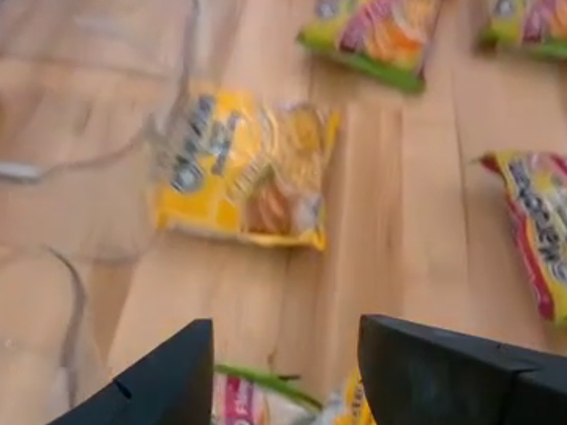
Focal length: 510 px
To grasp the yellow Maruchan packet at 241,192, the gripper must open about 99mm.
